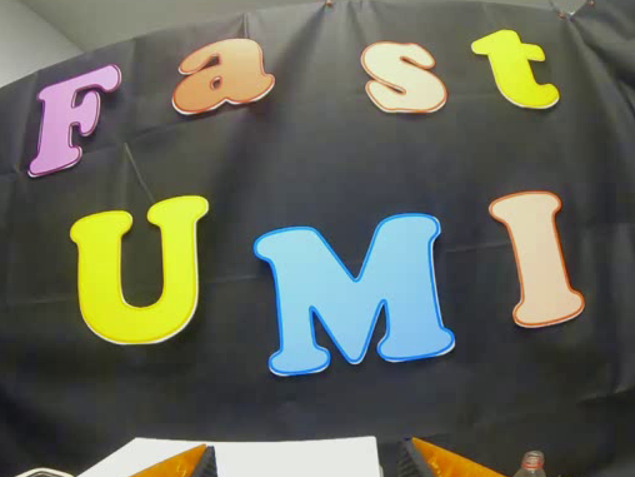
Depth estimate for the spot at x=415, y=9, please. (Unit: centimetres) 88.6
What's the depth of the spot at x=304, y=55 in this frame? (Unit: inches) 33.6
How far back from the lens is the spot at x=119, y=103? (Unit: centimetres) 85.0
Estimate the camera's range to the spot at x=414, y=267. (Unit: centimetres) 74.9
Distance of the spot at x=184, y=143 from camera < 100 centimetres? Yes
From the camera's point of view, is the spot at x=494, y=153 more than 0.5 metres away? Yes
